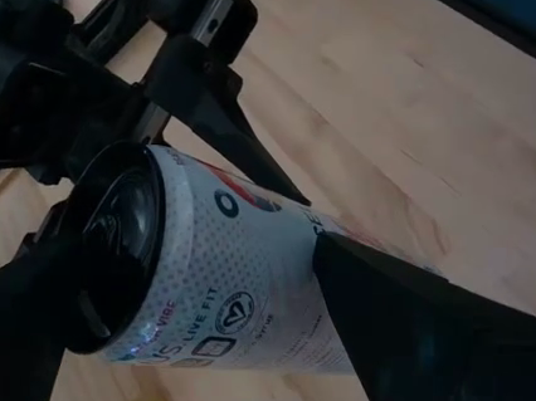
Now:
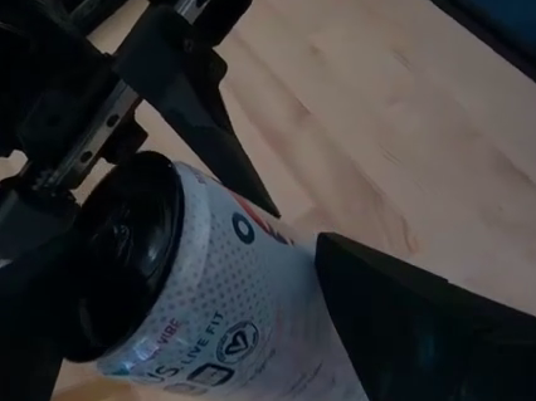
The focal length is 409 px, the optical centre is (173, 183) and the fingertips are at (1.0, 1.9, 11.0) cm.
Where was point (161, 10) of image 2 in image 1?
[180, 39]
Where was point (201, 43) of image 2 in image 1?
[218, 63]
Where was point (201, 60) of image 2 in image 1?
[220, 79]
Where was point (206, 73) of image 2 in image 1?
[225, 89]
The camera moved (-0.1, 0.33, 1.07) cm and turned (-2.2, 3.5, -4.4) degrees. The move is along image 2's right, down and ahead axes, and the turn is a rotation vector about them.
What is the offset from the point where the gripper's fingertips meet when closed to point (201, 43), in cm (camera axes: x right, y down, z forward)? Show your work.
In image 1: (218, 63)
Lens distortion: small
Without the rotation = (218, 63) rotated by (2.2, -3.5, 4.4) degrees = (203, 49)
Disparity in y = 49 - 43 = 6 px, too small to triangulate
Depth by eye ≈ 16.1 cm
Right of the camera = (x - centre x) × depth / focal length = (201 - 173) × 16.1 / 409 = 1.1 cm
Down from the camera = (y - centre y) × depth / focal length = (43 - 183) × 16.1 / 409 = -5.5 cm
Offset = (right, down, depth) - fingertips = (1.1, -5.5, 16.1) - (1.0, 1.9, 11.0) = (0.1, -7.4, 5.1) cm
Between the fingers? no
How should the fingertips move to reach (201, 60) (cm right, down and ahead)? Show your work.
In image 1: (220, 79)
Lens distortion: small
Without the rotation = (220, 79) rotated by (2.2, -3.5, 4.4) degrees = (204, 66)
Disparity in y = 66 - 60 = 6 px, too small to triangulate
Depth by eye ≈ 16.3 cm
Right of the camera = (x - centre x) × depth / focal length = (201 - 173) × 16.3 / 409 = 1.1 cm
Down from the camera = (y - centre y) × depth / focal length = (60 - 183) × 16.3 / 409 = -4.9 cm
Offset = (right, down, depth) - fingertips = (1.1, -4.9, 16.3) - (1.0, 1.9, 11.0) = (0.1, -6.8, 5.3) cm
Between the fingers? no
